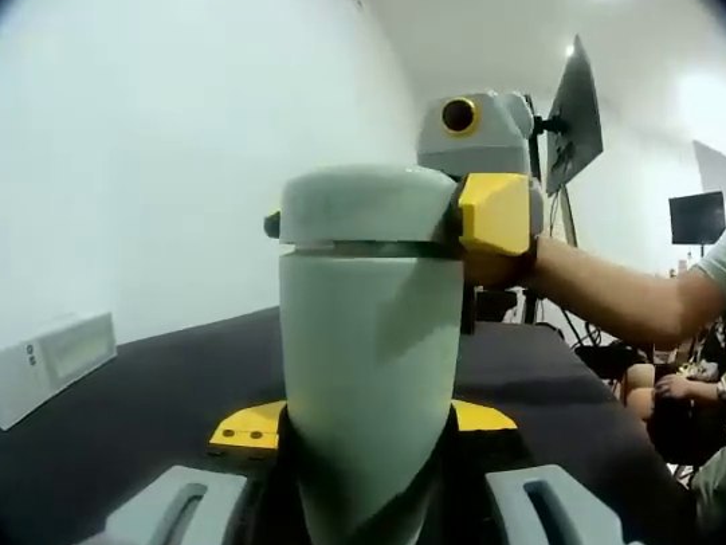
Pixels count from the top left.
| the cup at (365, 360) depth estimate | 70 mm. |
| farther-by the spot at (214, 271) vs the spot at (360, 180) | 467 mm. |
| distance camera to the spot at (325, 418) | 74 mm. |
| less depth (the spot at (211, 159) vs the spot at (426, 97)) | The spot at (211, 159). |
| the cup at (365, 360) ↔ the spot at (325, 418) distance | 23 mm. |
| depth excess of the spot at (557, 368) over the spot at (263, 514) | 260 mm. |
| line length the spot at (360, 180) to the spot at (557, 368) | 392 mm. |
